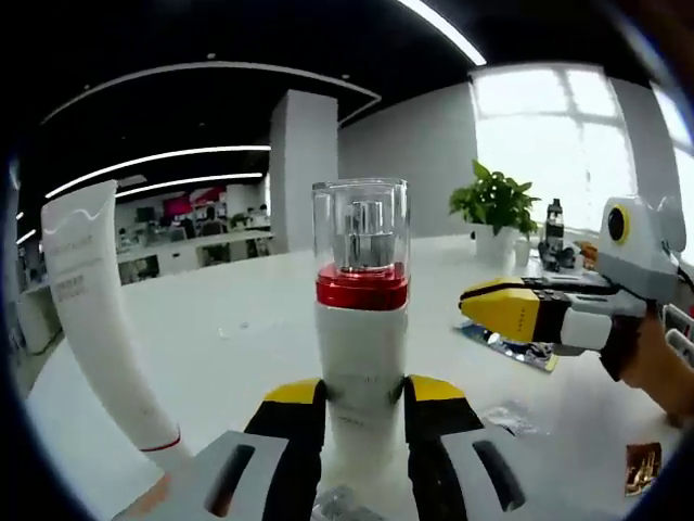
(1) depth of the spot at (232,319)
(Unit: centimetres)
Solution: about 33.3 cm
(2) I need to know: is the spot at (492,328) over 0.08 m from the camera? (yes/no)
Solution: yes
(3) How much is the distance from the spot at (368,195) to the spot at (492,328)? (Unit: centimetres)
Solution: about 10.5 cm
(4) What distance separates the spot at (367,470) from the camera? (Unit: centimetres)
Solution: about 10.7 cm
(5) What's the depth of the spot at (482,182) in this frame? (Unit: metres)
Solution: about 0.760 m
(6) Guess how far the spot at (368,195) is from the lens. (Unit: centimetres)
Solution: about 7.9 cm
